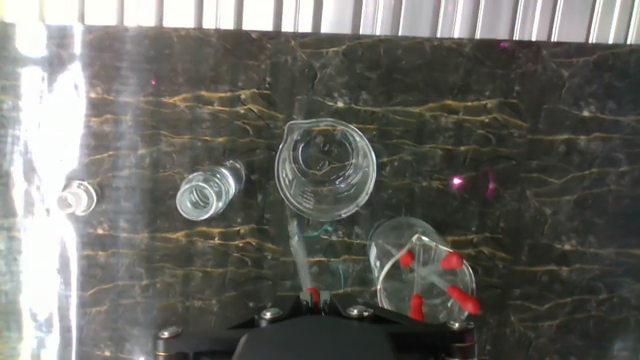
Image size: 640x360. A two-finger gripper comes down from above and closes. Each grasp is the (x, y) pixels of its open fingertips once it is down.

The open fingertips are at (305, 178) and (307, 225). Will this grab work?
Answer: Yes

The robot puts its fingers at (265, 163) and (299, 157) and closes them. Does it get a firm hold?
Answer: Yes

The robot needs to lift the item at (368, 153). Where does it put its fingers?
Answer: [[349, 164], [384, 162]]

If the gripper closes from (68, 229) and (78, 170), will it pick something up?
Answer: Yes

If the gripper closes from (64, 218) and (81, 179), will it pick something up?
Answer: Yes

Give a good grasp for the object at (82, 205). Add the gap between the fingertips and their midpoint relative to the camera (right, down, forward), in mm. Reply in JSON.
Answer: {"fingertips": [[64, 179], [87, 221]], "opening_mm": 50, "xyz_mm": [-260, 26, 478]}

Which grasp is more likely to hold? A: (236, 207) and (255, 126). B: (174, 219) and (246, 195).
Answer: B

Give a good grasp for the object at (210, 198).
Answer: [[175, 189], [237, 194]]

